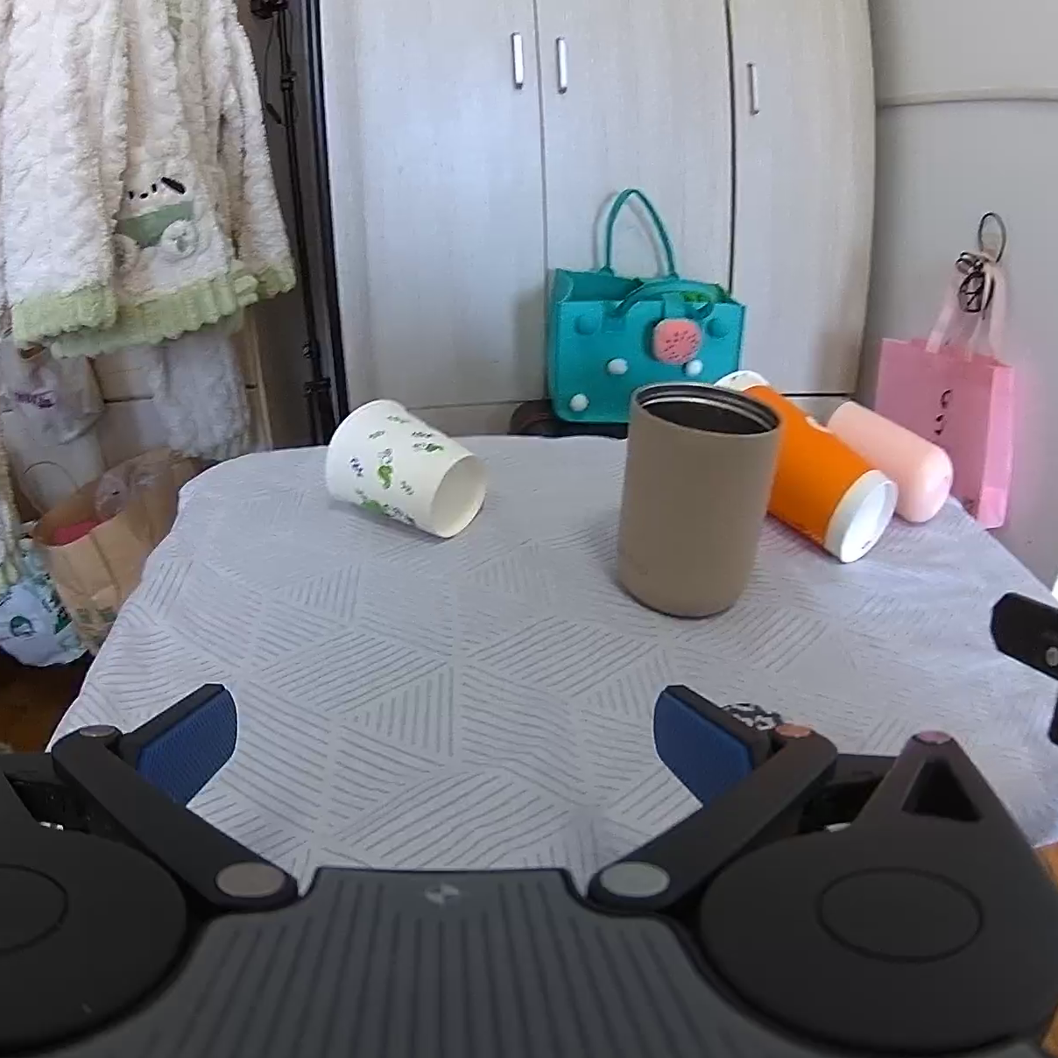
Q: If the white quilted table cover at 452,702 is the reference, is the teal bag at 617,335 closer to the camera or farther away? Return JSON.
A: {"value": "farther"}
Q: If the gripper fingers can only open to 4 cm, is the white paper cup too wide to fit between them? Return JSON.
A: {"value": true}
Q: Which side of the image would the teal bag at 617,335 move toward on its way to the white quilted table cover at 452,702, the left or the right? Return JSON.
A: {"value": "left"}
Q: To place the teal bag at 617,335 at the white paper cup, which direction across the image would it travel, left or right? Return JSON.
A: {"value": "left"}
Q: Where the white quilted table cover at 452,702 is the reference, is the pink gift bag at 943,391 right or left of it in the photo? Return JSON.
A: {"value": "right"}
Q: To land on the white quilted table cover at 452,702, should the pink gift bag at 943,391 move up or down on screen? Return JSON.
A: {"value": "down"}
Q: To get to the teal bag at 617,335, does the white quilted table cover at 452,702 need to travel up or down in the frame? Return JSON.
A: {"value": "up"}
